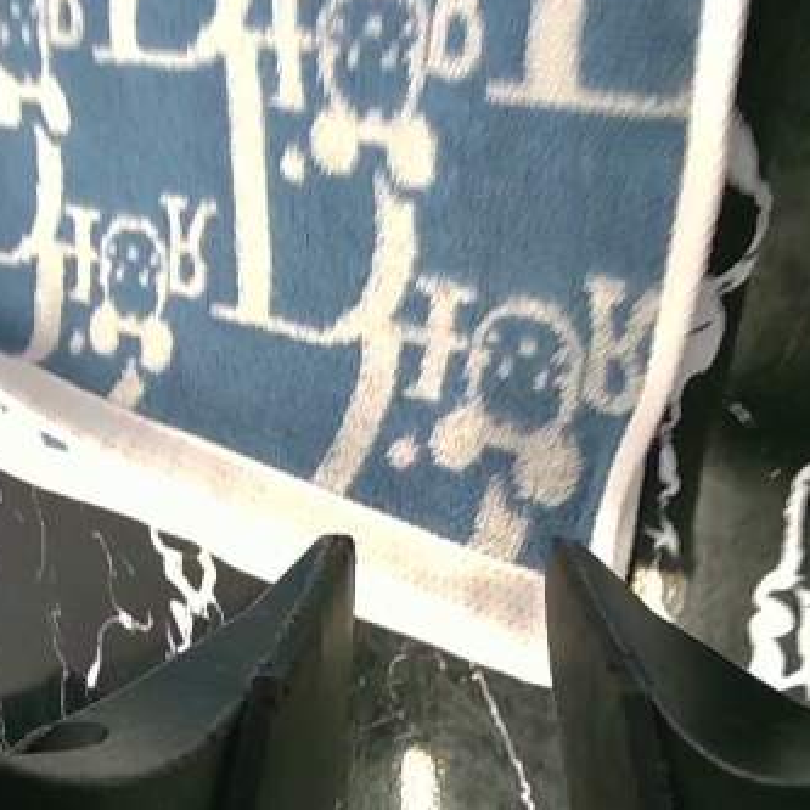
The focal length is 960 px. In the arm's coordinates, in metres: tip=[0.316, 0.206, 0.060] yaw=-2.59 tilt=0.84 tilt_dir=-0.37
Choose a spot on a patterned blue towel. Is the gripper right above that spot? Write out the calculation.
Patterned blue towel: pixel (290, 227)
Where the gripper would land: (571, 498)
Gap right in the picture ≈ -0.067 m
Gap up in the picture ≈ 0.051 m
Picture right, in the arm's axes = (cos(yaw), sin(yaw)) = (cos(-2.59), sin(-2.59)) = (-0.852, -0.524)
Picture up, in the arm's axes = (-sin(yaw), cos(yaw)) = (0.524, -0.852)
Move = gap right × picture right + gap up × picture up = -0.067 × (-0.852, -0.524) + 0.051 × (0.524, -0.852) = (0.084, -0.008) m
Target = tip + move = (0.316, 0.206) + (0.084, -0.008) = (0.400, 0.198) m
Distance to move = √(0.084² + (-0.008)²) = 0.084 m
Lined up (within 0.02 m)? 0.084 ≥ 0.02, so no
